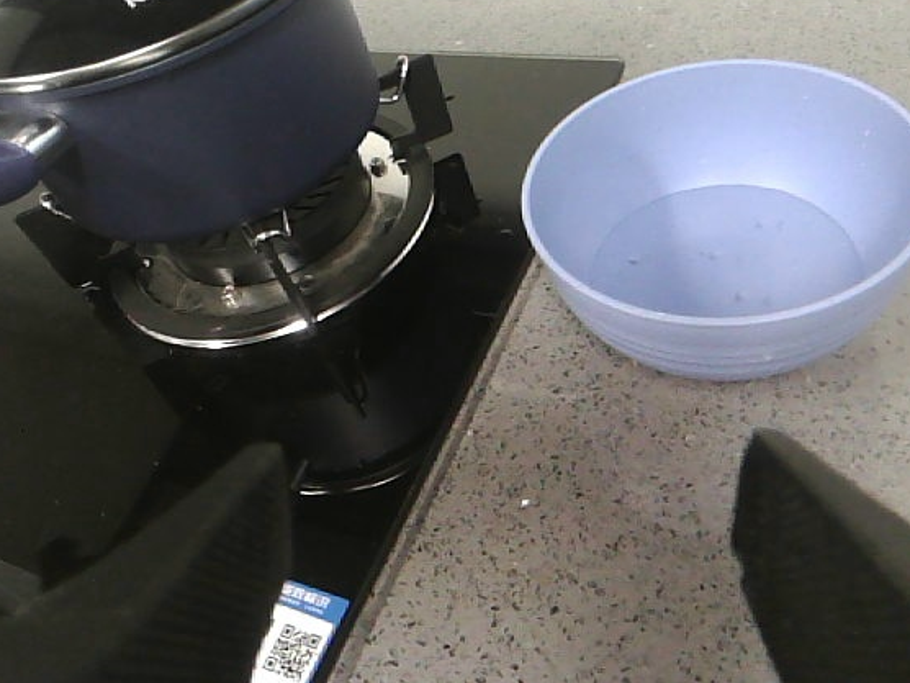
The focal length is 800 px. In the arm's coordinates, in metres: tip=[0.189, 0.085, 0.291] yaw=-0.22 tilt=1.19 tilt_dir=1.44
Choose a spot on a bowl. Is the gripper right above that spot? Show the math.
Bowl: pixel (730, 215)
Spot straight below the gripper: below the picture
Offset right in the picture ≈ 0.070 m
Offset up in the picture ≈ 0.220 m
Picture right, in the arm's axes = (cos(yaw), sin(yaw)) = (cos(-0.22), sin(-0.22)) = (0.976, -0.218)
Picture up, in the arm's axes = (-sin(yaw), cos(yaw)) = (0.218, 0.976)
Move = offset right · picture right + offset up · picture up = 0.070 · (0.976, -0.218) + 0.220 · (0.218, 0.976) = (0.116, 0.199) m
New position = tip + move = (0.189, 0.085) + (0.116, 0.199) = (0.305, 0.284) m
Distance to move = √(0.116² + 0.199²) = 0.230 m
Lined up (within 0.02 m)? 0.230 ≥ 0.02, so no
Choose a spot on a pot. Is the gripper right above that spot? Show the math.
Pot: pixel (184, 81)
Spot straight below the gripper: below the picture
Offset right in the picture ≈ -0.126 m
Offset up in the picture ≈ 0.203 m
Picture right, in the arm's axes = (cos(yaw), sin(yaw)) = (cos(-0.22), sin(-0.22)) = (0.976, -0.218)
Picture up, in the arm's axes = (-sin(yaw), cos(yaw)) = (0.218, 0.976)
Move = offset right · picture right + offset up · picture up = -0.126 · (0.976, -0.218) + 0.203 · (0.218, 0.976) = (-0.079, 0.226) m
New position = tip + move = (0.189, 0.085) + (-0.079, 0.226) = (0.110, 0.311) m
Distance to move = √((-0.079)² + 0.226²) = 0.239 m
Lined up (within 0.02 m)? 0.239 ≥ 0.02, so no
